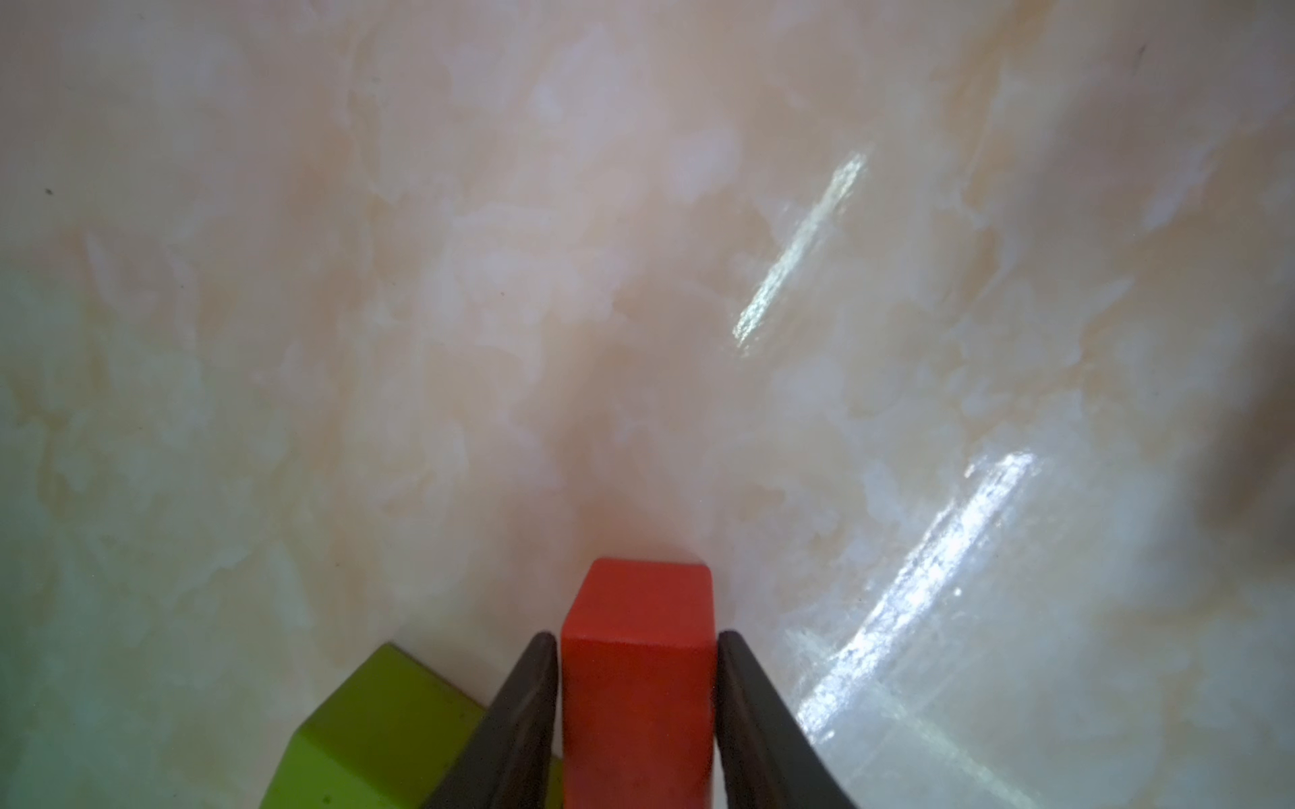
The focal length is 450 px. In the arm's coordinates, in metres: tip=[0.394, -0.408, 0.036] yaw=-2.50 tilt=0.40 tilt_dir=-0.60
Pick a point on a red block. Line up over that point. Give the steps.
Red block: at (639, 671)
Spot straight below the gripper: (640, 652)
Error right in the image ≈ 0.002 m
Error up in the image ≈ 0.005 m, after correcting for the viewing angle (in raw pixels, the point is below the landing spot)
Image right, in the arm's axes = (cos(yaw), sin(yaw)) = (cos(-2.50), sin(-2.50)) = (-0.801, -0.598)
Image up, in the arm's axes = (-sin(yaw), cos(yaw)) = (0.598, -0.801)
Move = error right × image right + error up × image up = 0.002 × (-0.801, -0.598) + 0.005 × (0.598, -0.801) = (0.001, -0.005) m
Goal = tip + move = (0.394, -0.408) + (0.001, -0.005) = (0.395, -0.413) m
Length of the move = √(0.001² + (-0.005)²) = 0.005 m
Lined up already (within 0.02 m)? 0.005 < 0.02, so yes
